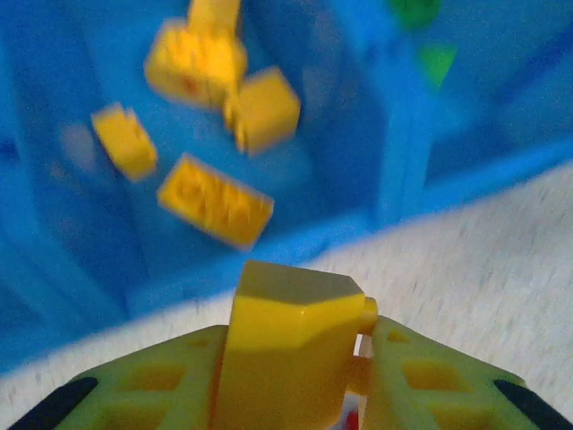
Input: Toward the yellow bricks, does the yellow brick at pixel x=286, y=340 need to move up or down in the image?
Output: up
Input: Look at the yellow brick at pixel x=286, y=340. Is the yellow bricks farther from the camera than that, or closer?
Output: farther
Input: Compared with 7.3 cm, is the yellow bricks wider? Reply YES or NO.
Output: NO
